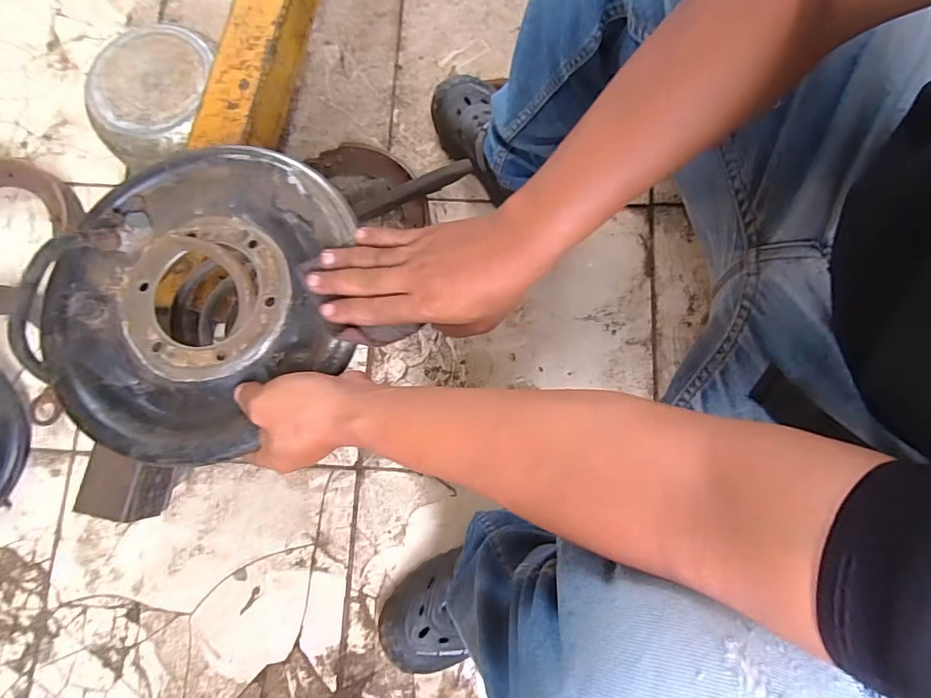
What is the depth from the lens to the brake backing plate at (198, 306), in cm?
39.9
